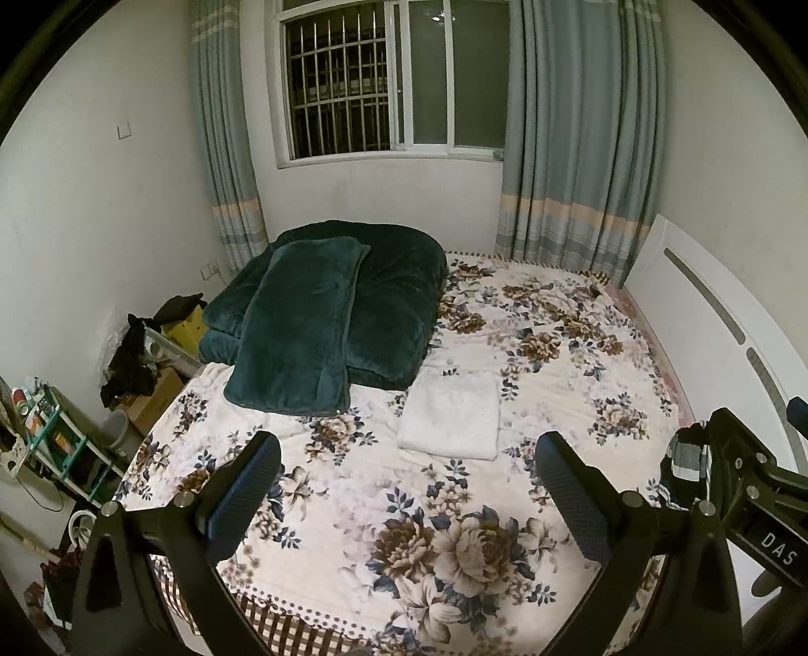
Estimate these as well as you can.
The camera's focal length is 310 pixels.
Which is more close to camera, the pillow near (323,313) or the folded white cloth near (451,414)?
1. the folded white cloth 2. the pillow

1

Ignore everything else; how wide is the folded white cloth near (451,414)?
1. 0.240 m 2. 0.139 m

1

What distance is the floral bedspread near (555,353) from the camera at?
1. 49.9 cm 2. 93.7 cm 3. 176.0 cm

2

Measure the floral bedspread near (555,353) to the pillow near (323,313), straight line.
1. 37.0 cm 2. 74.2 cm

2

